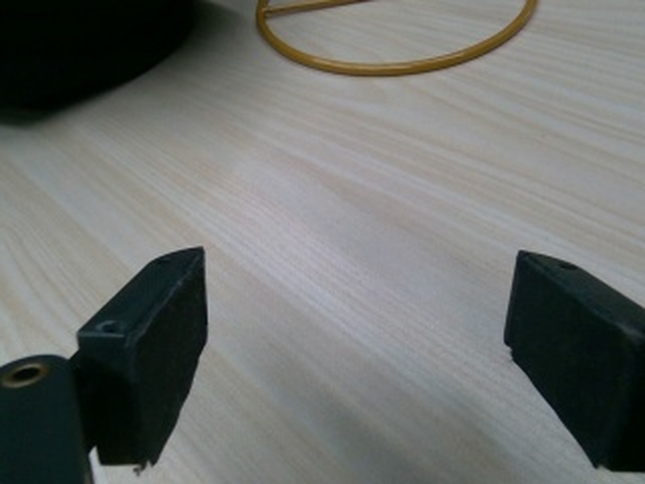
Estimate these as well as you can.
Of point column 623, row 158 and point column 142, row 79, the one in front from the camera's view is point column 623, row 158.
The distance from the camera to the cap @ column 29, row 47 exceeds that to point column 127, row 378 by 14 centimeters.
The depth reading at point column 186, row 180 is 19 centimeters.
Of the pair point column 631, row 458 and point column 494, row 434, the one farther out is point column 494, row 434.
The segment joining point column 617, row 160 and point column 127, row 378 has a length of 18 centimeters.
